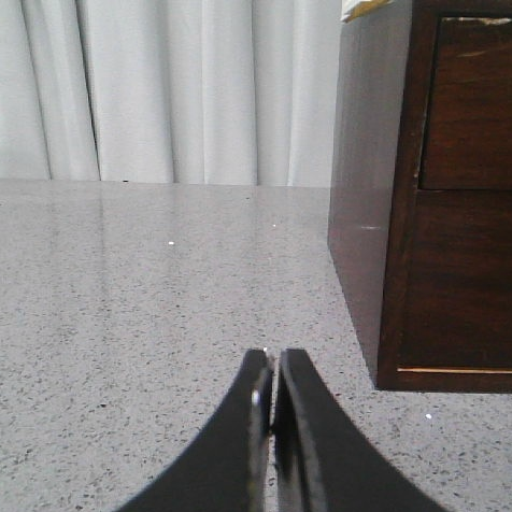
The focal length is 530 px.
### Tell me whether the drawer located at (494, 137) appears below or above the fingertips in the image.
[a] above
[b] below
[a] above

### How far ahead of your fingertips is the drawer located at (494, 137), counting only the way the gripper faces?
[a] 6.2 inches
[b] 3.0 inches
[a] 6.2 inches

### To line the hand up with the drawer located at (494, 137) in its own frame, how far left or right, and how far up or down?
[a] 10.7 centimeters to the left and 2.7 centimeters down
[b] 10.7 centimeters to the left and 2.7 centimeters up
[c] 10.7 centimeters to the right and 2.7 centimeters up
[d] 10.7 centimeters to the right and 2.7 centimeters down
[c] 10.7 centimeters to the right and 2.7 centimeters up

